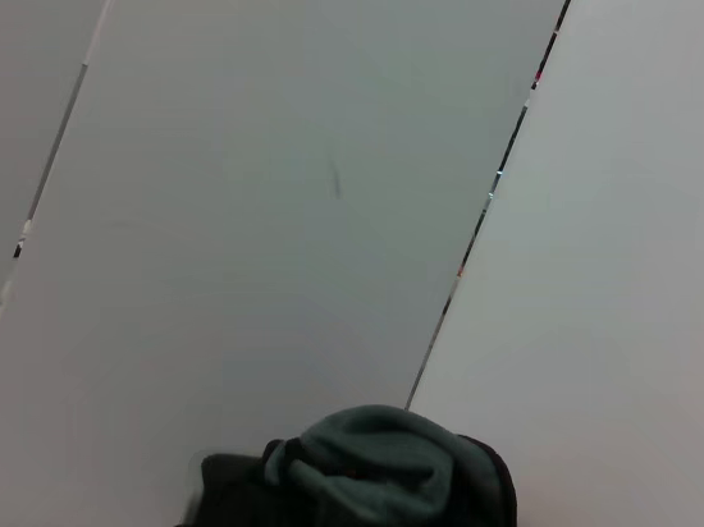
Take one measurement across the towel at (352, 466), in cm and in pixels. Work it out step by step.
Physical span ≈ 22.0 cm
Edge pixels: (201, 466), (506, 466)
Span in the image = 506 − 201 = 305 px
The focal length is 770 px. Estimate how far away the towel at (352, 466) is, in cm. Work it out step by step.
Depth = focal length × physical span ÷ span in the image = 770 × 22.0 ÷ 305 = 55.5 cm
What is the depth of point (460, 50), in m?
0.744
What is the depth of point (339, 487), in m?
0.521
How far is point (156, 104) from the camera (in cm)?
64.6
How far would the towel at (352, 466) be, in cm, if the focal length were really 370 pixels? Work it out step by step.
Depth = focal length × physical span ÷ span in the image = 370 × 22.0 ÷ 305 = 26.7 cm
